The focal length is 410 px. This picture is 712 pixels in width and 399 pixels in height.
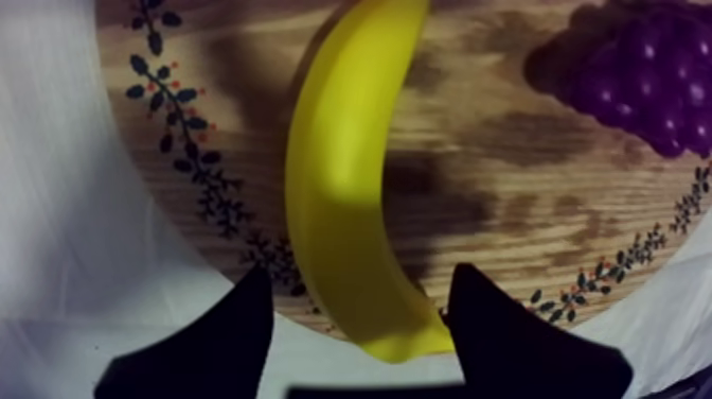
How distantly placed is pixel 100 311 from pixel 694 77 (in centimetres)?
31.0

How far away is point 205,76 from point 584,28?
6.20 inches

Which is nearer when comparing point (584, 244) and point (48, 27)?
point (48, 27)

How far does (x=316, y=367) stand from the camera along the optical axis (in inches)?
8.58

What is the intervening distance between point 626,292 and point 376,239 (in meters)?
0.161

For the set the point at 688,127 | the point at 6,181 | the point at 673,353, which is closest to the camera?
the point at 688,127

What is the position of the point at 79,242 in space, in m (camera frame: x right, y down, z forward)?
(-0.146, 0.021, 0.180)

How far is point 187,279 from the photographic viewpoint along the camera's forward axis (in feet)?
0.631

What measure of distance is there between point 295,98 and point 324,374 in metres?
0.153

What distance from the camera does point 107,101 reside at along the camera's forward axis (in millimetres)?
155

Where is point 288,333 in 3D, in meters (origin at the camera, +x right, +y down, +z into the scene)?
(-0.035, 0.069, 0.207)

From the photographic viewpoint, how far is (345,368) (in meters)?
0.219

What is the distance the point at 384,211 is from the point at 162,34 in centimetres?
11.8

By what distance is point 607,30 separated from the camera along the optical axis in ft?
0.465

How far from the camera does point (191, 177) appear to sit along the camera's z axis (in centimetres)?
16.0

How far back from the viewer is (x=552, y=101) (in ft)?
0.524

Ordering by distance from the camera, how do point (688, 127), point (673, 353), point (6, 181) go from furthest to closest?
point (673, 353), point (6, 181), point (688, 127)

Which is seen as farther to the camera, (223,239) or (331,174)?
(223,239)

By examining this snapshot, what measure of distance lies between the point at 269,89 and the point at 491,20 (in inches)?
3.65

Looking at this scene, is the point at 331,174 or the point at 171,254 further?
the point at 171,254

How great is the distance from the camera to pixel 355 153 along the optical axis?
13.4 centimetres

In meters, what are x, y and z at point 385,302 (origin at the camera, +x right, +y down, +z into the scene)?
(0.012, 0.039, 0.157)

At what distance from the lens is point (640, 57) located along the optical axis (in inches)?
4.63
